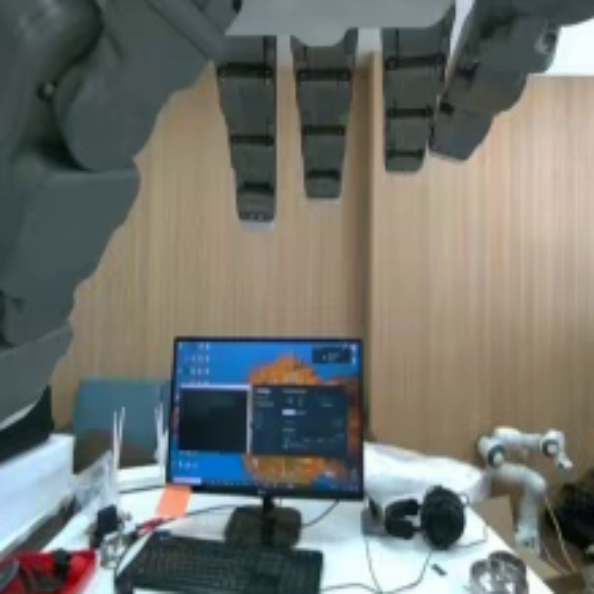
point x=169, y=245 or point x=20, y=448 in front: Point x=20, y=448
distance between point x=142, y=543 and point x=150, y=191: 2.13 m
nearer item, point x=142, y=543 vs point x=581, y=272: Point x=142, y=543
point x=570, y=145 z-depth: 2.81 m
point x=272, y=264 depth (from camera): 2.74 m
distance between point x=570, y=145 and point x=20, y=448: 3.60 m
